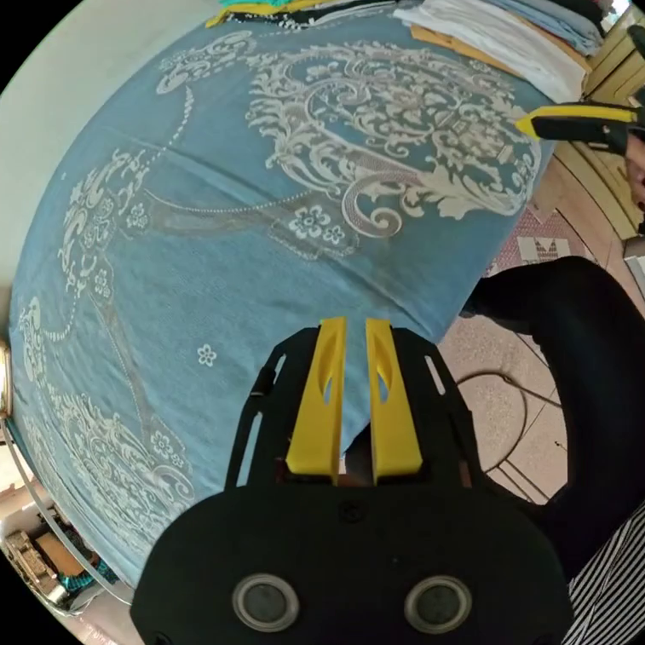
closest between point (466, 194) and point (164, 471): Point (466, 194)
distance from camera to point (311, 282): 25.0 cm
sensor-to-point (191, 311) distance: 27.1 cm
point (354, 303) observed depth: 24.0 cm
